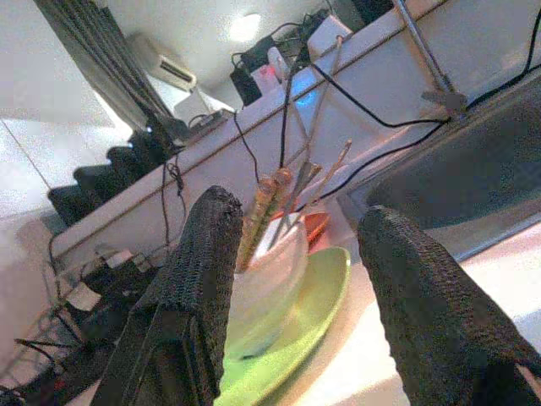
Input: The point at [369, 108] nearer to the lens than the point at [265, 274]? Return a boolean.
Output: False
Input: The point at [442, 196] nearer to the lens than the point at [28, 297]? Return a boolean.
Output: True
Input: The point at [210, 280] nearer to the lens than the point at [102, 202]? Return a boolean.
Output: True
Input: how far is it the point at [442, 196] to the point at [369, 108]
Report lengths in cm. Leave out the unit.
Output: 21.3
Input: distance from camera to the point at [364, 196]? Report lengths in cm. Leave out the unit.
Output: 54.3
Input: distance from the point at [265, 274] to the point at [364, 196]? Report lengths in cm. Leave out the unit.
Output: 35.4
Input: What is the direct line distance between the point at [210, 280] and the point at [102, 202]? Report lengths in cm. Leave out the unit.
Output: 81.3
